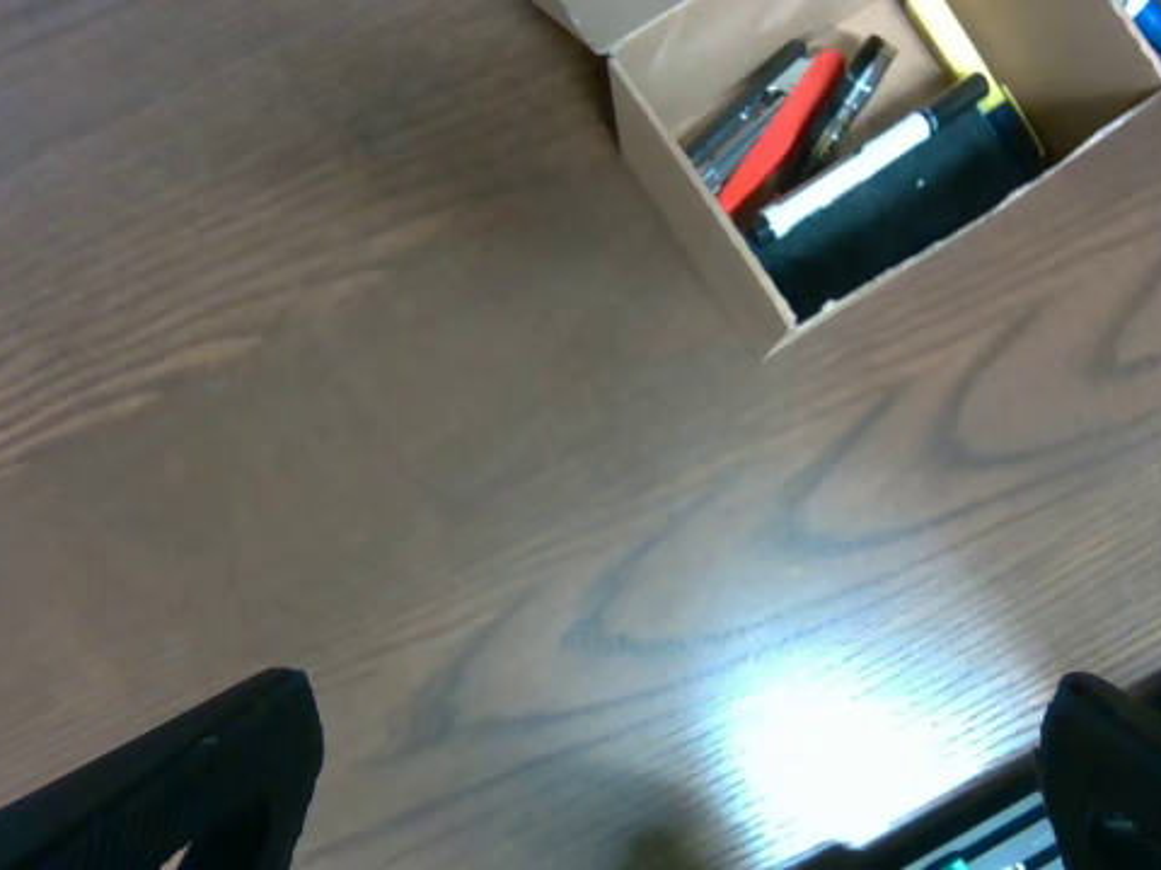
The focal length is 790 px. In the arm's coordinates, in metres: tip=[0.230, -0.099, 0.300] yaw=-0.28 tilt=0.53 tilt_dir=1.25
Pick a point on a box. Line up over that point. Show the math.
Box: at (1063, 47)
Where the gripper would land: (655, 546)
Offset right in the image ≈ 0.179 m
Offset up in the image ≈ 0.228 m
Image right, in the arm's axes = (cos(yaw), sin(yaw)) = (cos(-0.28), sin(-0.28)) = (0.961, -0.276)
Image up, in the arm's axes = (-sin(yaw), cos(yaw)) = (0.276, 0.961)
Move = offset right × image right + offset up × image up = 0.179 × (0.961, -0.276) + 0.228 × (0.276, 0.961) = (0.235, 0.170) m
New position = tip + move = (0.230, -0.099) + (0.235, 0.170) = (0.465, 0.071) m
Distance to move = √(0.235² + 0.170²) = 0.290 m
Lined up before the move (within 0.02 m)? 0.290 ≥ 0.02, so no
